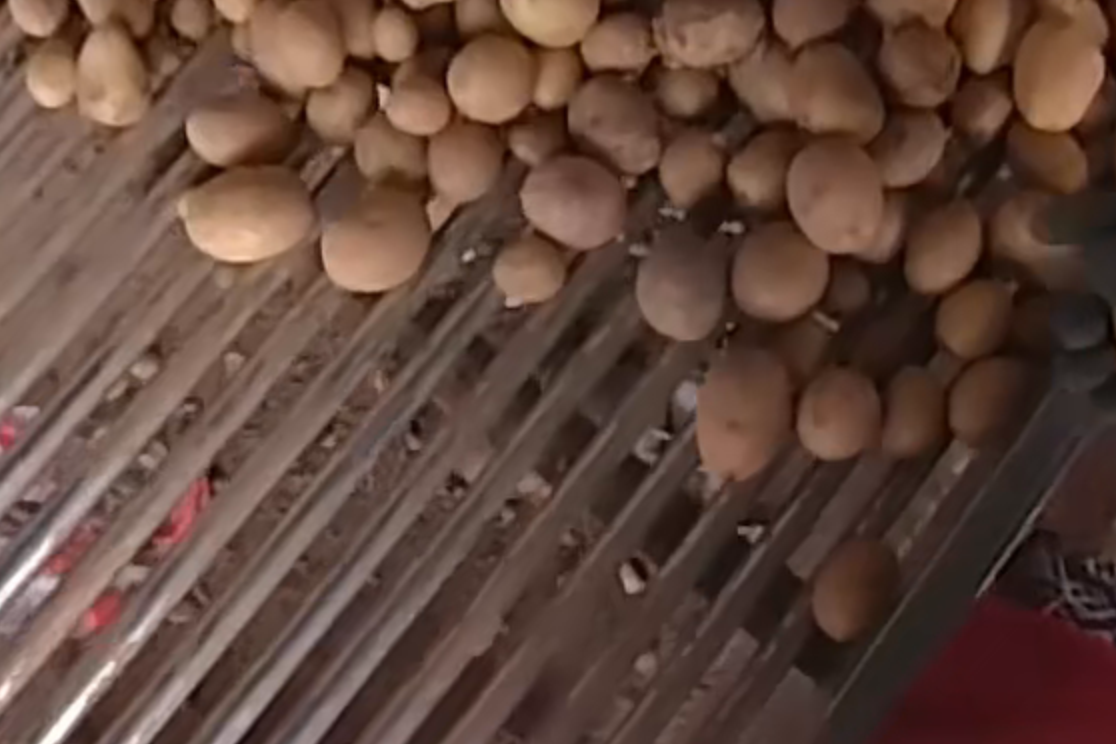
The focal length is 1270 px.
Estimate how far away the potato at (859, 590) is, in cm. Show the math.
Opposite edges: (851, 538), (851, 644)
Physical size ≈ 4.9 cm
Apparent size = 644 − 538 = 106 px
Distance = focal length × physical size / apparent size = 1270 × 4.9 / 106 = 58.7 cm
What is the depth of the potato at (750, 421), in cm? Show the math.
Opposite edges: (744, 342), (744, 483)
Physical size ≈ 6.6 cm
Apparent size = 483 − 342 = 141 px
Distance = focal length × physical size / apparent size = 1270 × 6.6 / 141 = 59.4 cm
